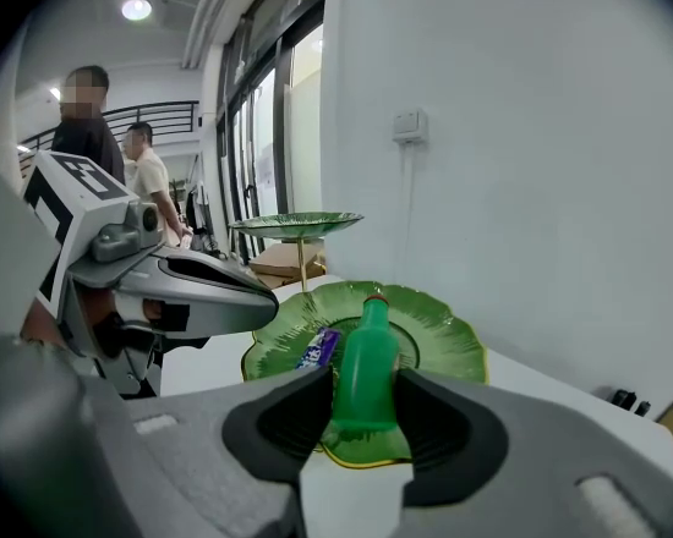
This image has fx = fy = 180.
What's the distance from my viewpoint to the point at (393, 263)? Around 58.6 centimeters.
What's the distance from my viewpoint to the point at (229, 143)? Around 235.1 centimeters.
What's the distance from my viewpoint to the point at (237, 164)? Around 230.2 centimeters.
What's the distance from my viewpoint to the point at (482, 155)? Around 31.2 centimeters.
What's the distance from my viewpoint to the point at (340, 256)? Around 74.0 centimeters.
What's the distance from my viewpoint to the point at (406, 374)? Around 8.9 centimeters.
